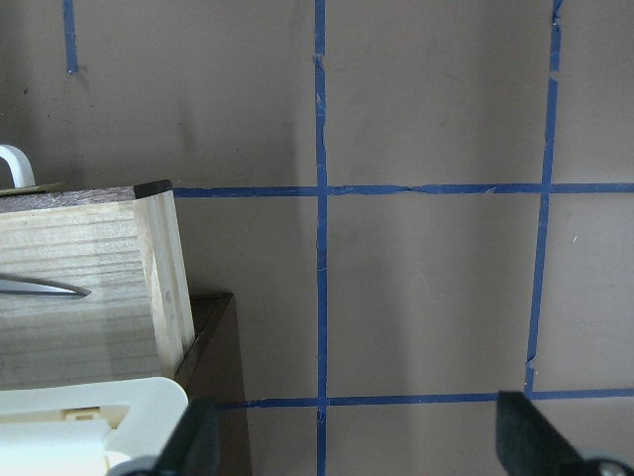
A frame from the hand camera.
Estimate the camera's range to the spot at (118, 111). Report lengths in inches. around 18.2 inches
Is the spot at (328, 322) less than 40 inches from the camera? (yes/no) yes
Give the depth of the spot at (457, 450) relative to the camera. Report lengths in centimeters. around 54.3 centimeters
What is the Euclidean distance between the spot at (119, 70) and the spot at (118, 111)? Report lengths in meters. around 0.039 meters
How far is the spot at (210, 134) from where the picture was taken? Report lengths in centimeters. around 46.8 centimeters
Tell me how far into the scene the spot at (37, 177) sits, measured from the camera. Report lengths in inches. around 18.5 inches
